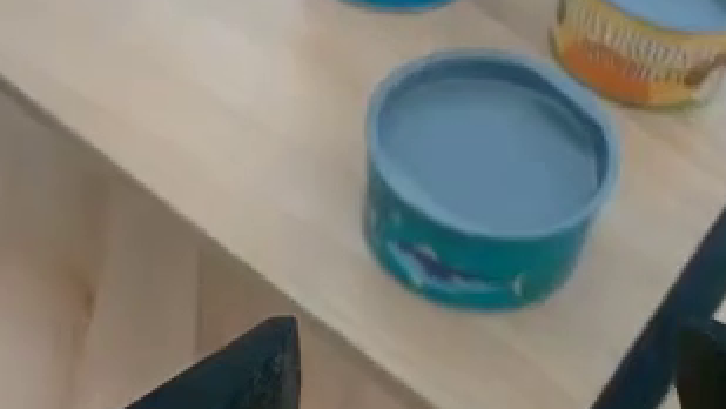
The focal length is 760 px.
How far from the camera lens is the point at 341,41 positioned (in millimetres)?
263

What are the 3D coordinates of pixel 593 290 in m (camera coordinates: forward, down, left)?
(0.202, 0.023, -0.062)

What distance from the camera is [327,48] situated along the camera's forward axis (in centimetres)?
26.0

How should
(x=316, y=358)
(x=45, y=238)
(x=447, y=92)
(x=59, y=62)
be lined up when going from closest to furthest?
(x=447, y=92)
(x=59, y=62)
(x=316, y=358)
(x=45, y=238)

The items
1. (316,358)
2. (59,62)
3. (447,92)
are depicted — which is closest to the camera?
(447,92)

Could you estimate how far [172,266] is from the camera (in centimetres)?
37.5

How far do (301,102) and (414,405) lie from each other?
0.10 meters

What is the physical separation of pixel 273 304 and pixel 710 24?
0.16 meters

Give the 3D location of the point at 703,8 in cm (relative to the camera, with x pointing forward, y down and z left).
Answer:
(24.1, -6.4, -11.1)

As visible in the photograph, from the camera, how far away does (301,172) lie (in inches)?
8.80

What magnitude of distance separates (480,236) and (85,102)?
0.13m

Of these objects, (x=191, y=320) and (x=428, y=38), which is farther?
(x=191, y=320)

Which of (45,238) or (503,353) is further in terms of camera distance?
(45,238)

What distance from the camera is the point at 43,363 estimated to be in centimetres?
34.0

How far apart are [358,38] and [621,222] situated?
0.11m

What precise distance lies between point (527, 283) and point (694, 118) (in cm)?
10.5

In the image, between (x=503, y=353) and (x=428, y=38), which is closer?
(x=503, y=353)

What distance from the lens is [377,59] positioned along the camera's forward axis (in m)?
0.26

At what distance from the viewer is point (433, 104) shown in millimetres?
204

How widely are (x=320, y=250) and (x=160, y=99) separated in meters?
0.07

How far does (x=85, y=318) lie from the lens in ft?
1.16

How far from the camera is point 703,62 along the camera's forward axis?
234 millimetres

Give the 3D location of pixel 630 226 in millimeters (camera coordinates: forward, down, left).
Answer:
(217, 7, -78)
